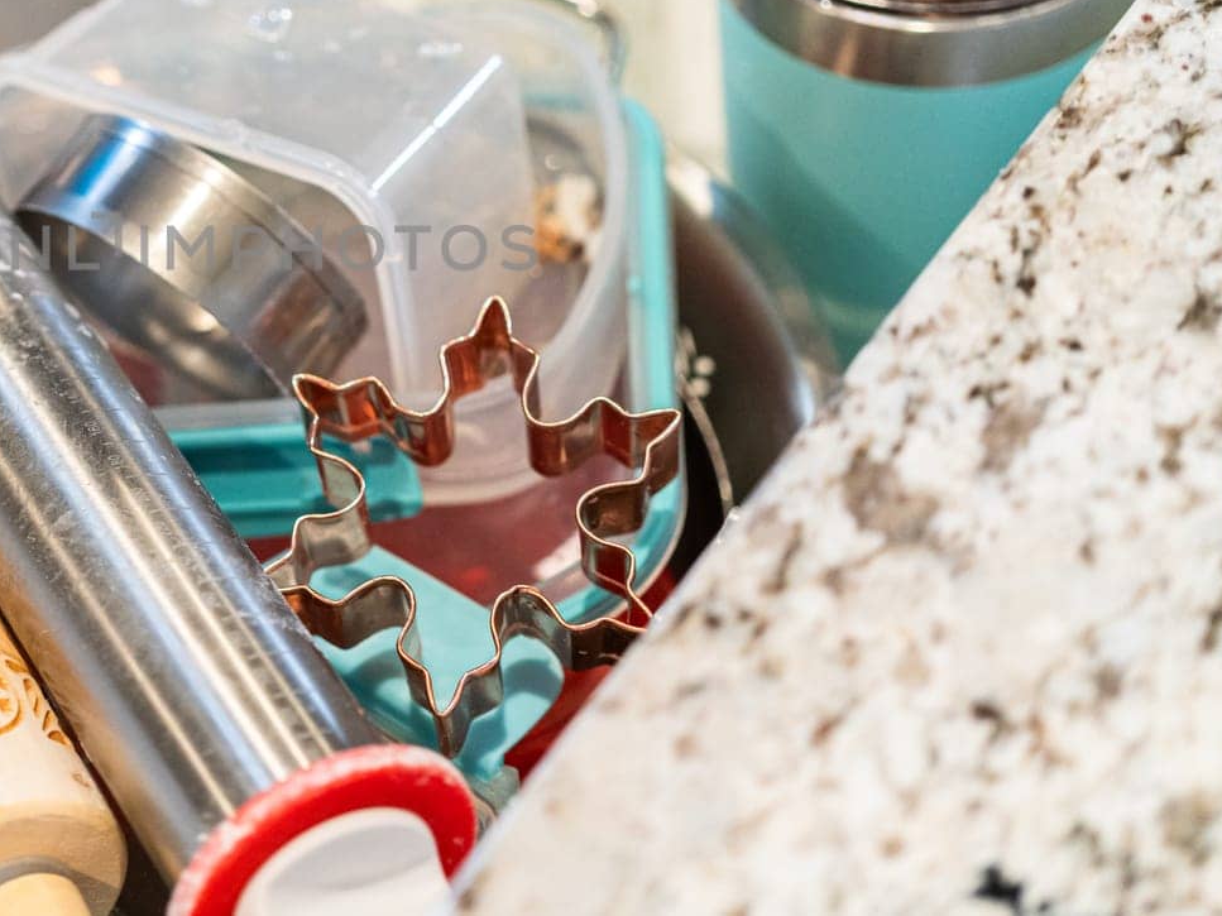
| d(the copper snowflake cookie cutter at x=434, y=447, the clear plastic container at x=359, y=158) | 6.6 centimetres |
| nearer to lens (the copper snowflake cookie cutter / the surface at x=859, y=267) | the copper snowflake cookie cutter |
| Euclidean distance the surface at x=1206, y=461 to the surface at x=434, y=53 | 23.7 centimetres |
| shallower of the surface at x=801, y=350 and the surface at x=1206, y=461 | the surface at x=1206, y=461 |
| camera-to-clear plastic container at x=359, y=158 distance | 61.5 centimetres |
| the surface at x=434, y=53 camera range | 64.1 centimetres |
| distance between the surface at x=859, y=267 and the surface at x=801, y=350 | 5.5 centimetres |
